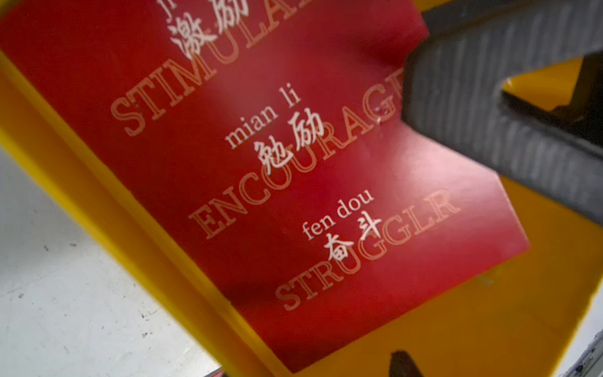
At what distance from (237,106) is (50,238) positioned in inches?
4.86

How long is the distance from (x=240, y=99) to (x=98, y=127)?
4.2cm

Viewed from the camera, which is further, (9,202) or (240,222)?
(9,202)

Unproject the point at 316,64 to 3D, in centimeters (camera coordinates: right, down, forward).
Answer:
(0.4, -3.3, 9.4)

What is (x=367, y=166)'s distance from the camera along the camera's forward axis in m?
0.105

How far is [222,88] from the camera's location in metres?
0.097

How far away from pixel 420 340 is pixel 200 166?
0.104 m

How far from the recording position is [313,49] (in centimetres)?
9.3

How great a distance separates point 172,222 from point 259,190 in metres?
0.030

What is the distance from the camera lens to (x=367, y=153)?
10.3 centimetres

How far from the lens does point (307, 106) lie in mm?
99

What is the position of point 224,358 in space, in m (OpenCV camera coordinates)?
(-0.018, 0.039, 0.086)

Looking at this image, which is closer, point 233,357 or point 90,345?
point 233,357

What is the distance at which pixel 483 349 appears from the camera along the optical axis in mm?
121

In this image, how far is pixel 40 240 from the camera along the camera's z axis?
0.528 feet

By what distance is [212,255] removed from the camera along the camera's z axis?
0.379ft

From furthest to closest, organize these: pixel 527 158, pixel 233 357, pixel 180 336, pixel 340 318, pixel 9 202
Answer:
pixel 180 336 > pixel 9 202 > pixel 340 318 > pixel 233 357 > pixel 527 158

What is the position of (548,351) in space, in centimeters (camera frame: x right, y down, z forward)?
(7.9, 4.8, 10.8)

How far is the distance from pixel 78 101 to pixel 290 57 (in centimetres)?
6.1

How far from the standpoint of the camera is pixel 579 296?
4.47 inches

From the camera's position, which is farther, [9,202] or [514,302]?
[9,202]

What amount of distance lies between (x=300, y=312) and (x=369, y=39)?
0.088 m

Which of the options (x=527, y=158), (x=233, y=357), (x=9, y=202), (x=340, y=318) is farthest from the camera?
(x=9, y=202)
